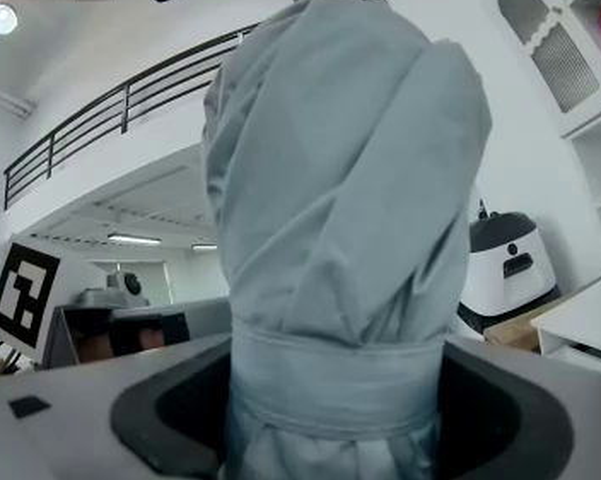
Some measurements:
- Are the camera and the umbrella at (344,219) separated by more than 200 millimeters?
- Nope.
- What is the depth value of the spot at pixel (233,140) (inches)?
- Approx. 3 inches.
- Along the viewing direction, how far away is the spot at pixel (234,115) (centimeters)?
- Approx. 8 centimeters.
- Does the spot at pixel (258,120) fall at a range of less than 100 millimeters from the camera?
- Yep.
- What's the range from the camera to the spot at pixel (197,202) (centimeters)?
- Approx. 402 centimeters.
